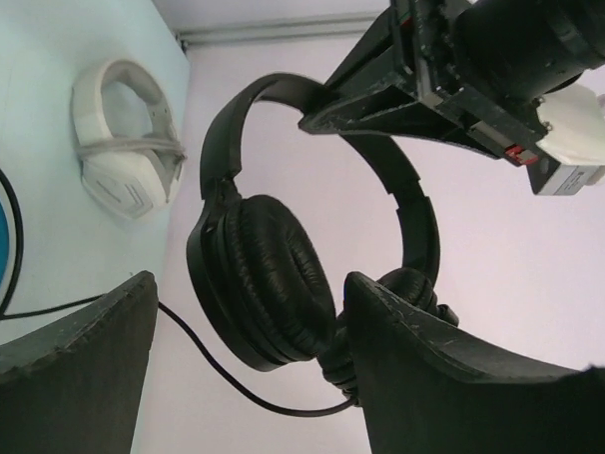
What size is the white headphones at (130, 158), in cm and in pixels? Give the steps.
Physical size ~ 18.1 cm
Edges: (99, 65), (149, 213)
Size in the image = sqrt((149 - 99)**2 + (213 - 65)**2) = 156 px
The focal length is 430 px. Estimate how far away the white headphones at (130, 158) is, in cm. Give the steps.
Depth = focal length * physical size / size in the image = 430 * 18.1 / 156 = 49.9 cm
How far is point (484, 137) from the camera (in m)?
0.228
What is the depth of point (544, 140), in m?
0.235
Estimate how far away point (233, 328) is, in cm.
16.0
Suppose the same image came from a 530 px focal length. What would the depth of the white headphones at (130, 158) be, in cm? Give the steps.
Depth = focal length * physical size / size in the image = 530 * 18.1 / 156 = 61.5 cm
